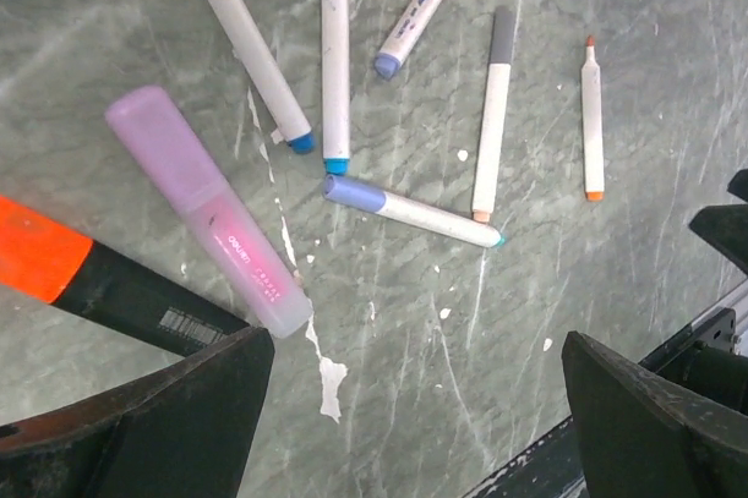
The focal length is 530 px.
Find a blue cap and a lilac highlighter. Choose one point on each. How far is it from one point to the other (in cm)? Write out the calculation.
Blue cap: pixel (349, 192), depth: about 25.8 cm
Lilac highlighter: pixel (147, 122), depth: about 19.2 cm
Offset in the image plane: about 6.5 cm
Depth offset = 25.8 - 19.2 = 6.6 cm
Distance = sqrt(offset in the image plane^2 + depth offset^2) = sqrt(6.5^2 + 6.6^2) = 9.3 cm
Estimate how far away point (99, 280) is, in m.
0.19
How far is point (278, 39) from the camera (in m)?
0.23
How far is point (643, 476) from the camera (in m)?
0.09
